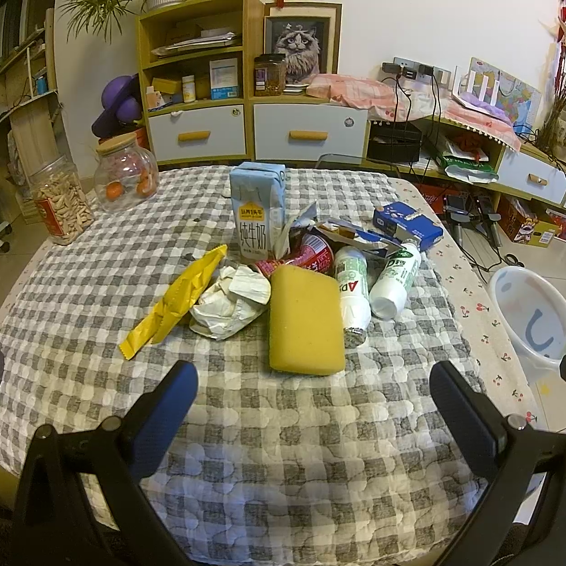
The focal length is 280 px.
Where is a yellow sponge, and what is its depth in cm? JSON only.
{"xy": [305, 326], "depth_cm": 21.1}
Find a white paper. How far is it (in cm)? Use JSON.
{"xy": [239, 296], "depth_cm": 22.9}
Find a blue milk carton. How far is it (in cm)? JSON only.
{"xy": [257, 185], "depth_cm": 25.3}
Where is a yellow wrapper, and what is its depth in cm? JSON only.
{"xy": [181, 296], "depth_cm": 21.8}
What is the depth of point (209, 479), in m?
0.16
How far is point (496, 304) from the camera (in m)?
0.31
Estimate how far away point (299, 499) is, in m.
0.16
